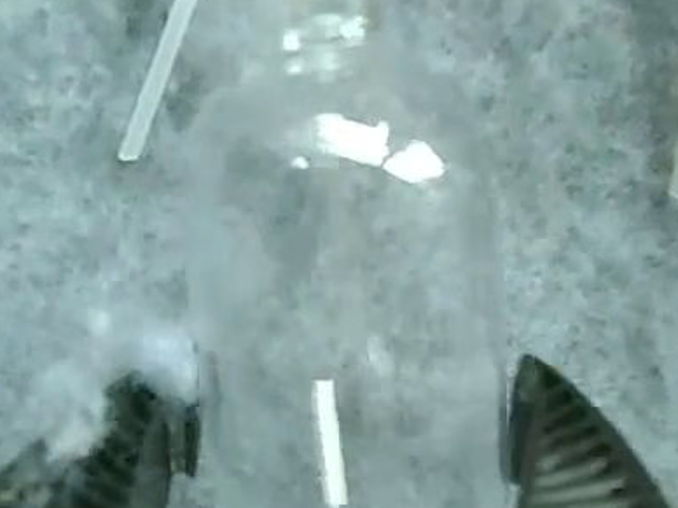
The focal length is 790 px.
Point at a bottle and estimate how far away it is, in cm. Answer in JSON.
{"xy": [343, 250], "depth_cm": 12.7}
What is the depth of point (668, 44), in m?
0.140
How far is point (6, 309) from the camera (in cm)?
12.5
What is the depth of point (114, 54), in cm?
12.6
